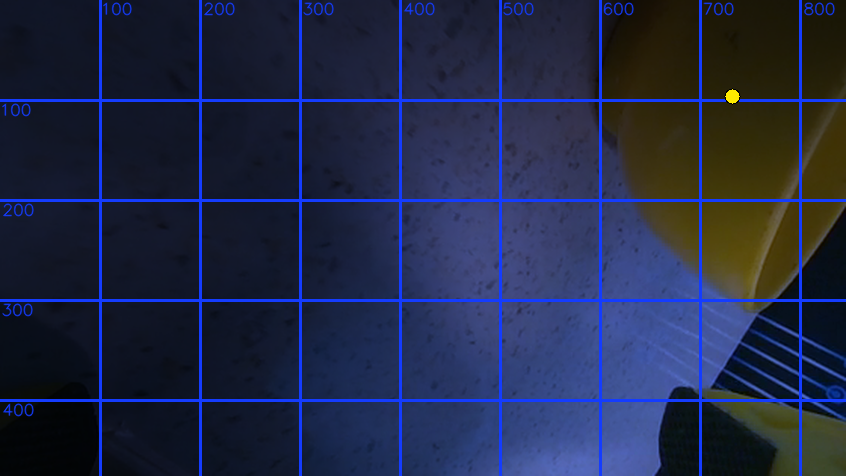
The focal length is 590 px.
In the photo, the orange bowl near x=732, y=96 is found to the right of the gripper.
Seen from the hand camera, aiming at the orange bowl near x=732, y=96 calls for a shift up.
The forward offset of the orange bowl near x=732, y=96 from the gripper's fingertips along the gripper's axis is 0.052 meters.
